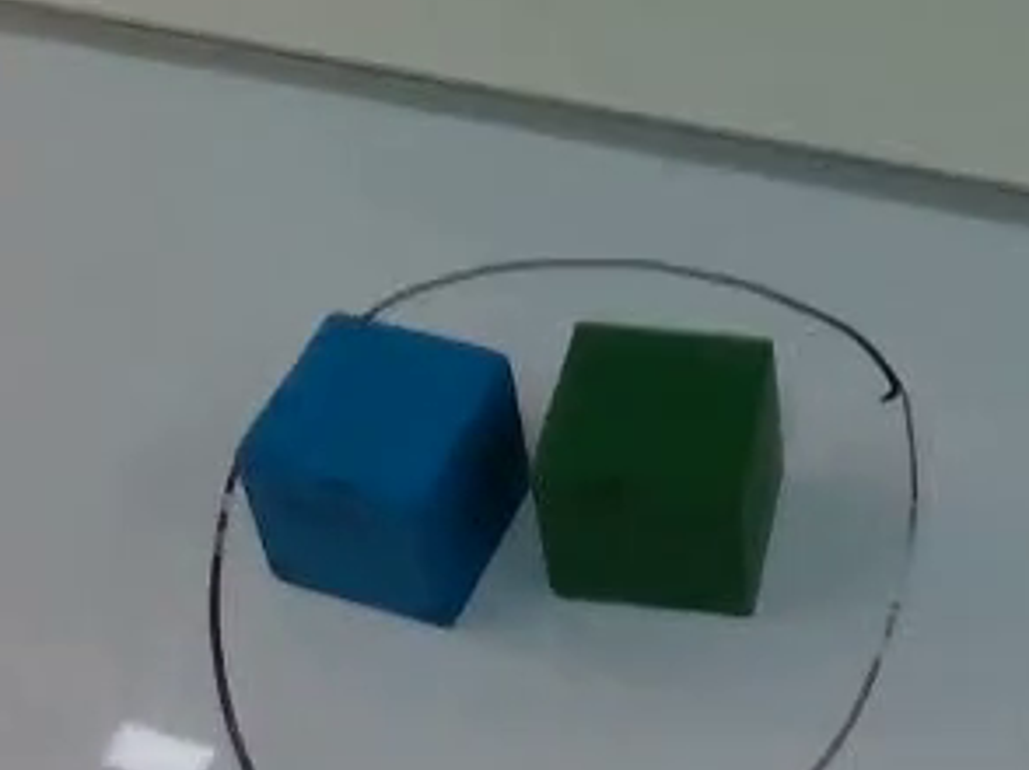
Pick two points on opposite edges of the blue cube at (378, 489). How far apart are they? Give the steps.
Real span ≈ 6.6 cm
Endpoints: (349, 596), (421, 333)
Span in the image = √((421 - 349)² + (596 - 333)²) = 273 px
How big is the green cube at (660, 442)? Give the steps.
Real span ≈ 6.5 cm
Endpoints: (645, 602), (671, 334)
Span in the image = √((671 - 645)² + (602 - 334)²) = 269 px
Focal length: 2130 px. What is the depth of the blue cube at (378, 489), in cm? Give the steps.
Distance from the camera = focal length · real span / span in the image = 2130 · 6.6 / 273 = 51.5 cm
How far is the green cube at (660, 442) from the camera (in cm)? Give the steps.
Distance from the camera = focal length · real span / span in the image = 2130 · 6.5 / 269 = 51.5 cm
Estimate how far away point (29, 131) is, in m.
0.677
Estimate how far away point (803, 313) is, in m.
0.594
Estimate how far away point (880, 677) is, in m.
0.499
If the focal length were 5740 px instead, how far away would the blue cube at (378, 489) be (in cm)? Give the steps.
Distance from the camera = focal length · real span / span in the image = 5740 · 6.6 / 273 = 138.8 cm
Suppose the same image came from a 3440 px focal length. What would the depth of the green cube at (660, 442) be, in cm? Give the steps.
Distance from the camera = focal length · real span / span in the image = 3440 · 6.5 / 269 = 83.1 cm
